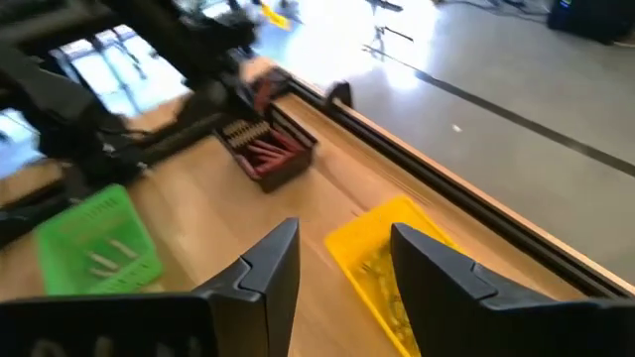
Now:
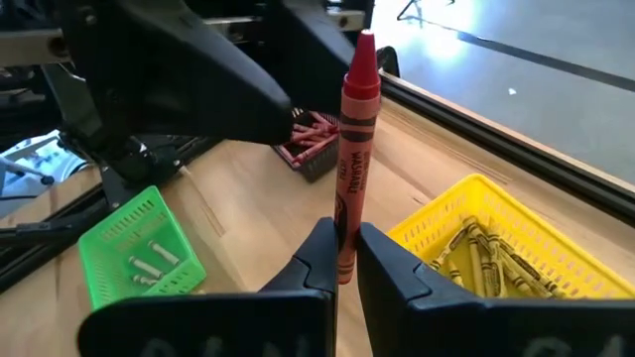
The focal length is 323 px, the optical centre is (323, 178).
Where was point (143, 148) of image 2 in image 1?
[106, 147]
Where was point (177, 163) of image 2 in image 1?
[140, 164]
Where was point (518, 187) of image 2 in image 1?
[436, 209]
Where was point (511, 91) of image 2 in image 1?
[456, 129]
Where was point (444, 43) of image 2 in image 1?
[402, 77]
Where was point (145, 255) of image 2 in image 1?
[103, 249]
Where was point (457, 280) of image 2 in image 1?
[380, 280]
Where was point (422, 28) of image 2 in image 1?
[383, 61]
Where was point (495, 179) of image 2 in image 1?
[419, 202]
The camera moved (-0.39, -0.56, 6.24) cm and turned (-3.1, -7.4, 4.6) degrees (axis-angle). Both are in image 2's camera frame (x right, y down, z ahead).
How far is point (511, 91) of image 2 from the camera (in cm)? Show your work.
In image 1: (456, 129)
Lens distortion: small
Without the rotation = (456, 129) rotated by (3.1, 7.4, -4.6) degrees = (504, 94)
Shift in x = 504 - 511 = -7 px, too small to triangulate
Estimated depth ≈ 160.4 cm
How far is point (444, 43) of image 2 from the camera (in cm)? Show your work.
In image 1: (402, 77)
Lens distortion: small
Without the rotation = (402, 77) rotated by (3.1, 7.4, -4.6) degrees = (440, 45)
Shift in x = 440 - 444 = -4 px, too small to triangulate
Estimated depth ≈ 201.0 cm
